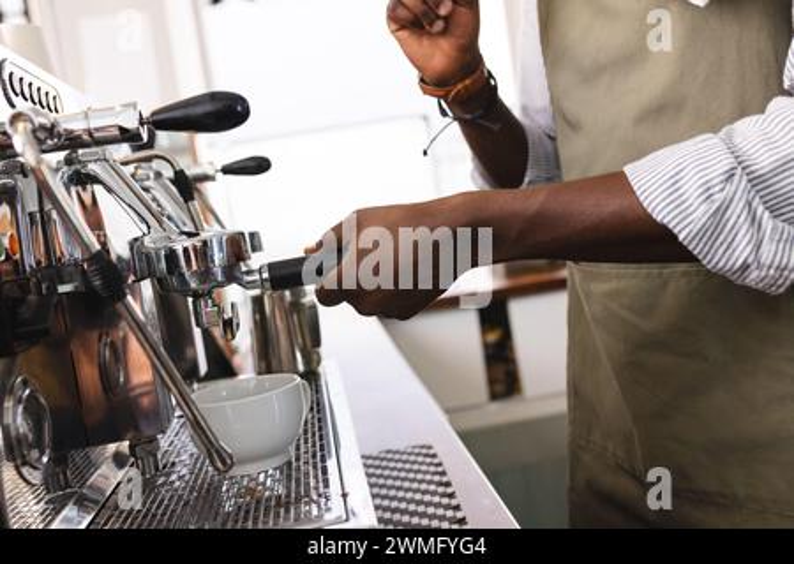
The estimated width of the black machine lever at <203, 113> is 32 mm.
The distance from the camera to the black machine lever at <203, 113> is 963 mm.
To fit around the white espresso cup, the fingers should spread 88 mm.
